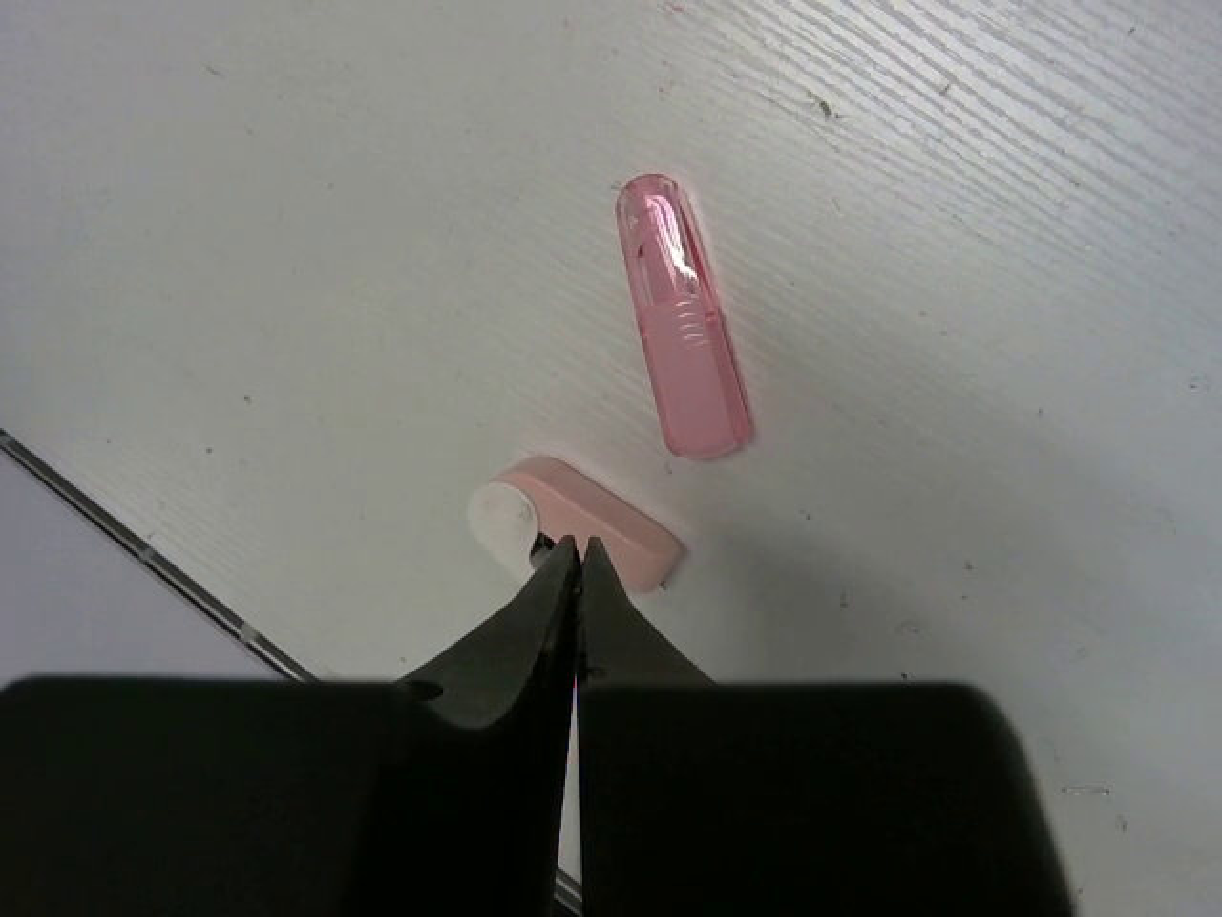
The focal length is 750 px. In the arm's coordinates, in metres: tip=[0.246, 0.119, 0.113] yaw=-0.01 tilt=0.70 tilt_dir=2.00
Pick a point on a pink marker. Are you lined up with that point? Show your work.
Pink marker: at (682, 316)
Where the gripper would land if lowered vertically: (689, 452)
Error right in the image ≈ -0.003 m
Error up in the image ≈ 0.041 m
Image right, in the arm's axes = (cos(yaw), sin(yaw)) = (cos(-0.01), sin(-0.01)) = (1.000, -0.010)
Image up, in the arm's axes = (-sin(yaw), cos(yaw)) = (0.010, 1.000)
Move = error right × image right + error up × image up = -0.003 × (1.000, -0.010) + 0.041 × (0.010, 1.000) = (-0.003, 0.041) m
Goal = tip + move = (0.246, 0.119) + (-0.003, 0.041) = (0.243, 0.160) m
Distance to move = √((-0.003)² + 0.041²) = 0.041 m
Lined up (within 0.02 m)? 0.041 ≥ 0.02, so no
